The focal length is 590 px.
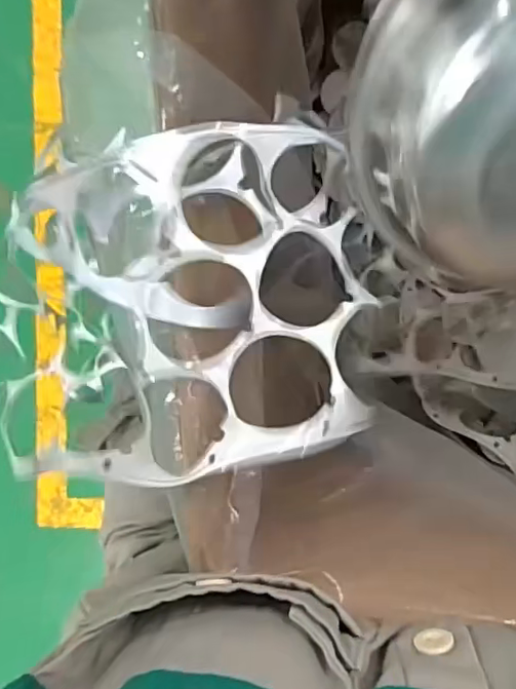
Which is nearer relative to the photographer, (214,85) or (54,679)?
(54,679)

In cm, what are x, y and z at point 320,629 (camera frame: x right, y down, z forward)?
(2.2, 10.0, 21.1)

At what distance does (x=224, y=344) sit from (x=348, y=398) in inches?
2.67

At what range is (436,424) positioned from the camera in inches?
20.27

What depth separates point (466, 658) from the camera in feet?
0.698

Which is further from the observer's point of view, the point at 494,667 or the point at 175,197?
the point at 175,197

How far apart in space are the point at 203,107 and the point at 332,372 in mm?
148

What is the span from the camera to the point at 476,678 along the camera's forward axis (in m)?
0.203

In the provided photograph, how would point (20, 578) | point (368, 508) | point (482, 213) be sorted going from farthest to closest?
point (20, 578) → point (368, 508) → point (482, 213)

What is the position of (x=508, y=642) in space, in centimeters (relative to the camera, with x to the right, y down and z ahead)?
(9.5, 11.2, 22.2)

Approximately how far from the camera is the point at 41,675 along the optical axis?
0.722 feet

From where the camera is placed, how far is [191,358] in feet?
0.955

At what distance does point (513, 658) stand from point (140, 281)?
0.218m

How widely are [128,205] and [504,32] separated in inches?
7.13

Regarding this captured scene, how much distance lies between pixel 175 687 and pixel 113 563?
33.4 centimetres

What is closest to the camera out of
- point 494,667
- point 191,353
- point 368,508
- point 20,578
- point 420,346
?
point 494,667

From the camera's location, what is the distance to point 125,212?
0.947ft

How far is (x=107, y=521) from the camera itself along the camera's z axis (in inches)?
20.90

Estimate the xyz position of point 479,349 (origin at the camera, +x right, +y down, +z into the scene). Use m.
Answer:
(0.223, 0.005, 0.584)

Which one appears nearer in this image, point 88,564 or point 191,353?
point 191,353

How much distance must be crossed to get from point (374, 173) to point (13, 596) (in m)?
0.475

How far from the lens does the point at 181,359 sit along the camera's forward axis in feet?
0.948

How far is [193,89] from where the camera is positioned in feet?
0.953
